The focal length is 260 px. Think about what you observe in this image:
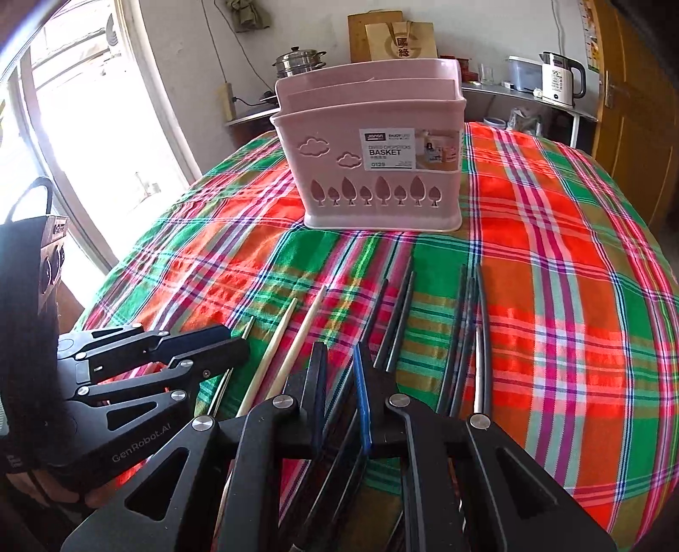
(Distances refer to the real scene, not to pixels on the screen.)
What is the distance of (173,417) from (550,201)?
0.356m

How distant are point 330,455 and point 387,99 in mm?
248

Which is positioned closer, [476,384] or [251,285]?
[476,384]

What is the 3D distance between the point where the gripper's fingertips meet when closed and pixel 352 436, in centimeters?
4.3

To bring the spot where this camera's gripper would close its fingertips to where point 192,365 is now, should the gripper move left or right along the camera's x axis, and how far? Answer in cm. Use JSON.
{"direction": "left", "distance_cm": 7.7}

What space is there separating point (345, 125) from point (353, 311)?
0.130 meters

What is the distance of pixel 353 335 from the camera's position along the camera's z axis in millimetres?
159

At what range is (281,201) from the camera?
0.919ft

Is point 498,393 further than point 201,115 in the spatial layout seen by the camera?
No

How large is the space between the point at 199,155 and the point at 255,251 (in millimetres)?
1273

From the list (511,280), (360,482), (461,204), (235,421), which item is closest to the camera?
(235,421)

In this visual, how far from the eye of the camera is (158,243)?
305 mm

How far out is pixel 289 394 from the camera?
83mm

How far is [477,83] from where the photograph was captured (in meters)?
0.808

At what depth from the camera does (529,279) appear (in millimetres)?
152

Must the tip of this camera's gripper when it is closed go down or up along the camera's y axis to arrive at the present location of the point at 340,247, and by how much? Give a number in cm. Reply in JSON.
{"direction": "up", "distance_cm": 6.7}

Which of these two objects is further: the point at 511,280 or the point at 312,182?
the point at 312,182

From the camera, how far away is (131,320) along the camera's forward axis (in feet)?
0.702

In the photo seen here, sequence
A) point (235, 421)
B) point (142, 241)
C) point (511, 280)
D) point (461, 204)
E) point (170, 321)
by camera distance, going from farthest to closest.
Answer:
point (142, 241) → point (461, 204) → point (170, 321) → point (511, 280) → point (235, 421)

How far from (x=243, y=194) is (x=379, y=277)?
0.241m

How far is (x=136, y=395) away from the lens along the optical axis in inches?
3.34

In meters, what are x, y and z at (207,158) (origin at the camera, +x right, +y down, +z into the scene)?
(-0.699, -0.680, 1.164)

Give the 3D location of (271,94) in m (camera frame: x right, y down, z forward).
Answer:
(-0.330, -0.954, 1.020)

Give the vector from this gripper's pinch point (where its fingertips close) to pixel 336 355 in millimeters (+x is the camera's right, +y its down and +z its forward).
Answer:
(-2, 5, 23)

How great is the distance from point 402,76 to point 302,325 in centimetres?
23.6

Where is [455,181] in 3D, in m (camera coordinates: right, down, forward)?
(0.090, -0.079, 0.174)

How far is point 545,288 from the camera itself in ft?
0.472
